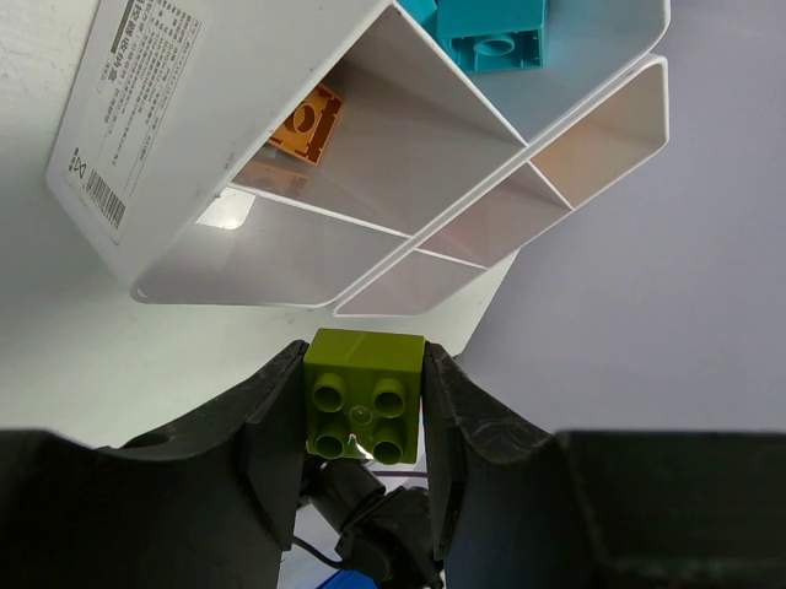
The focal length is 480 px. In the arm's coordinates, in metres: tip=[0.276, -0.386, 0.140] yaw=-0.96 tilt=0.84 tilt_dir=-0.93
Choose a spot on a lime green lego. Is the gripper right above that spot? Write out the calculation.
Lime green lego: pixel (361, 373)
Spot straight below the gripper: (157, 192)
Error right in the image ≈ -0.014 m (as if seen from straight overhead; perspective puts the point's pixel right of the landing spot)
Error up in the image ≈ 0.017 m (as if seen from straight overhead; perspective puts the point's pixel below the landing spot)
Image right, in the arm's axes = (cos(yaw), sin(yaw)) = (cos(-0.96), sin(-0.96)) = (0.574, -0.819)
Image up, in the arm's axes = (-sin(yaw), cos(yaw)) = (0.819, 0.574)
Move = error right × image right + error up × image up = -0.014 × (0.574, -0.819) + 0.017 × (0.819, 0.574) = (0.006, 0.021) m
New position = tip + move = (0.276, -0.386) + (0.006, 0.021) = (0.282, -0.365) m
Distance to move = √(0.006² + 0.021²) = 0.022 m
Lined up (within 0.02 m)? 0.022 ≥ 0.02, so no
